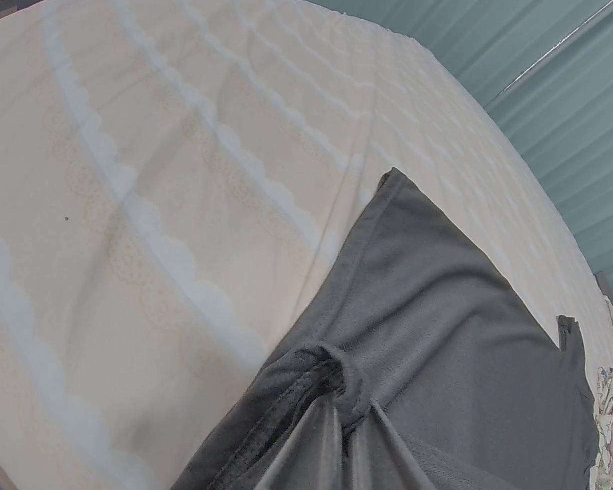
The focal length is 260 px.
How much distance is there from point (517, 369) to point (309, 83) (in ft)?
1.252

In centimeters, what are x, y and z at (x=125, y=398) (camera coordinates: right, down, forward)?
(-7.7, 6.1, 8.7)

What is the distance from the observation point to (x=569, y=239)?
727 mm

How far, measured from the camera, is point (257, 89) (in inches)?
8.75

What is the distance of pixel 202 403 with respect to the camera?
0.099 metres

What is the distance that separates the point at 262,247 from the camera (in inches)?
5.84

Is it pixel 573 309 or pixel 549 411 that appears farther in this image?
pixel 573 309

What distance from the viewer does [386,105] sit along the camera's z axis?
0.331m

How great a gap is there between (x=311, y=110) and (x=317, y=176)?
0.090 m

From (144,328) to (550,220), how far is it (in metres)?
1.018

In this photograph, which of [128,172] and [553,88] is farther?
[553,88]

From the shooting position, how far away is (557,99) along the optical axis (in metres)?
0.859

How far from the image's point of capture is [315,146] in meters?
0.214

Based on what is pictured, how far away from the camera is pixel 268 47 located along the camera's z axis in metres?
0.276

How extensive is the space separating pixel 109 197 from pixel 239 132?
0.330 feet

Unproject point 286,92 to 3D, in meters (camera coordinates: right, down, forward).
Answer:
(-0.023, -0.150, 0.241)

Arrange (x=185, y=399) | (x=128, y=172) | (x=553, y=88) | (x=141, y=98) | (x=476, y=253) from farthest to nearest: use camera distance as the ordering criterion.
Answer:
(x=553, y=88), (x=476, y=253), (x=141, y=98), (x=128, y=172), (x=185, y=399)

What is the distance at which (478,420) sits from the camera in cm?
14.5

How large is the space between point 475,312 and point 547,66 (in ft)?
5.055

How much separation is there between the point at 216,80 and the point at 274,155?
0.095m

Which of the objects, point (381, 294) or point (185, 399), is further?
point (381, 294)

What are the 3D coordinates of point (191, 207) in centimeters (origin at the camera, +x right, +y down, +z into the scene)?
(-6.4, -2.1, 14.1)

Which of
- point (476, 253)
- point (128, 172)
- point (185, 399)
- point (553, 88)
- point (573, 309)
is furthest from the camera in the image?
point (553, 88)
